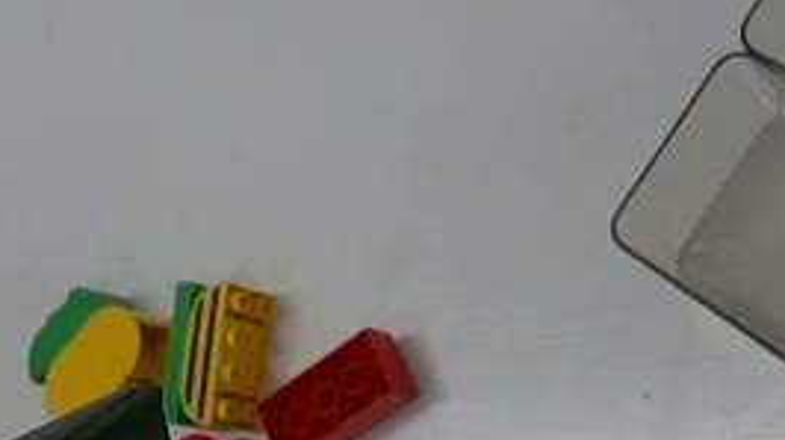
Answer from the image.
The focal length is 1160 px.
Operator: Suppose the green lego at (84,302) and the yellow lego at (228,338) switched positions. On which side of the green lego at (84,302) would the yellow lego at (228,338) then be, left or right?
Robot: left
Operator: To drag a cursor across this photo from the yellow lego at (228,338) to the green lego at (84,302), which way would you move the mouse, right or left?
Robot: left
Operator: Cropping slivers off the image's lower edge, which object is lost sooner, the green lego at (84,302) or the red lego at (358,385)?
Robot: the red lego
